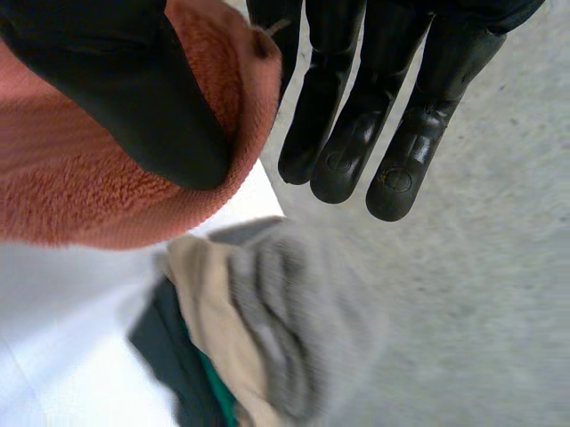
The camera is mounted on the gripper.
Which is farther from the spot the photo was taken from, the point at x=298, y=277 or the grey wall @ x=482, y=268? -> grey wall @ x=482, y=268
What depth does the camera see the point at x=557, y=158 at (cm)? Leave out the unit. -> 55.6
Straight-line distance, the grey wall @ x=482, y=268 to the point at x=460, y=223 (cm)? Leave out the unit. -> 9.2
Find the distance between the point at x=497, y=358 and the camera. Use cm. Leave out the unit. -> 66.7
